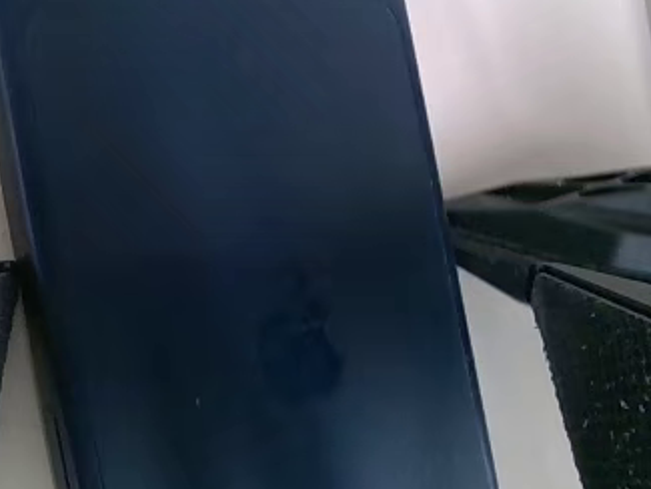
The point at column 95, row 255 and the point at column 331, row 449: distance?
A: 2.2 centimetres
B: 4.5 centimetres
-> B
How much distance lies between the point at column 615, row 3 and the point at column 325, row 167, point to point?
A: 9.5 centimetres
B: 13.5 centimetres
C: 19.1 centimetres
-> B
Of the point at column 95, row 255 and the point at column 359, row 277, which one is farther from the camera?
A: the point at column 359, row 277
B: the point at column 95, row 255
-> A
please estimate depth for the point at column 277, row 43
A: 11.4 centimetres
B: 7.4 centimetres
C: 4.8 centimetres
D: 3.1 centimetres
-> A
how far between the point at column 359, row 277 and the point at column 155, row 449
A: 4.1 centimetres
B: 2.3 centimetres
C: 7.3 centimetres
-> A
